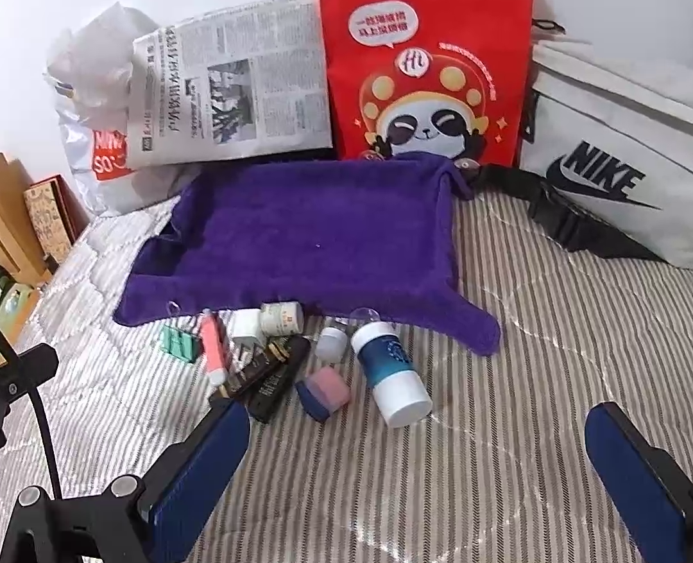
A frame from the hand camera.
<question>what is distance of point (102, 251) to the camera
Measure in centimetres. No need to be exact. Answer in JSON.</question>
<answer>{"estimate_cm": 51}</answer>
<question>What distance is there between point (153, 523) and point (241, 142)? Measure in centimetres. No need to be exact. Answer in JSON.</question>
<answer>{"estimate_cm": 48}</answer>
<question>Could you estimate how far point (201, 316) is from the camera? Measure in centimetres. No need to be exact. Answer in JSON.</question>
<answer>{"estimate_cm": 38}</answer>
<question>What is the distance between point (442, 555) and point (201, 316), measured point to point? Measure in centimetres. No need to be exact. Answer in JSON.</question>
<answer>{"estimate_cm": 30}</answer>
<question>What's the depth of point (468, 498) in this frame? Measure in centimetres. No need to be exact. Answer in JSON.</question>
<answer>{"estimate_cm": 23}</answer>
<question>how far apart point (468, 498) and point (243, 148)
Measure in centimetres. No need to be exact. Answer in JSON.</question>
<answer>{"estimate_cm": 45}</answer>
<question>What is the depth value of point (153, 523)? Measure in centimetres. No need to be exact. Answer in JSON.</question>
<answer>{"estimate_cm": 6}</answer>
